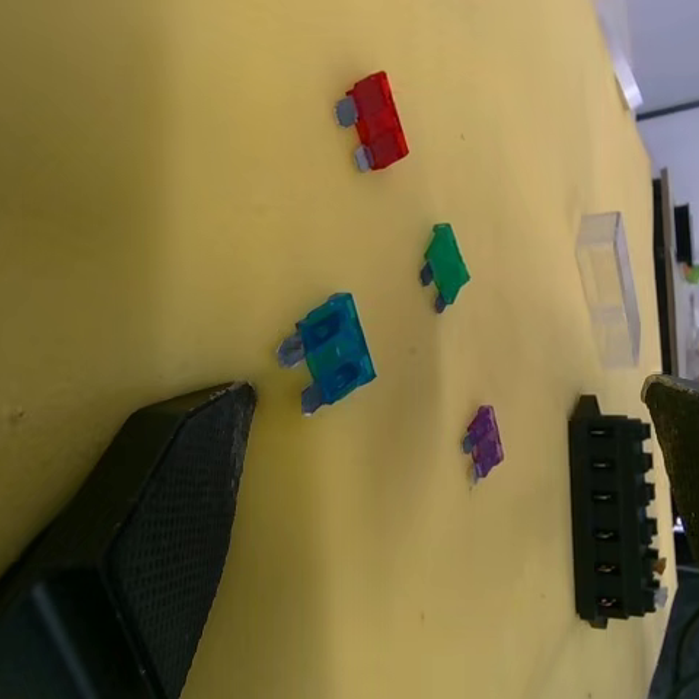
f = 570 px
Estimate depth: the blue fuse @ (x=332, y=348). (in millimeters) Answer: approx. 107 mm
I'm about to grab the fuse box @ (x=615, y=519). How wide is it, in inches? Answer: approx. 1.4 in
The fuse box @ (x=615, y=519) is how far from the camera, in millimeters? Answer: approx. 256 mm
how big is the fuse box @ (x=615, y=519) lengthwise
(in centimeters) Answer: approx. 9.2 cm
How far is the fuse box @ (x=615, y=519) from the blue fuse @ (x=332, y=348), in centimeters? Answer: approx. 20.4 cm
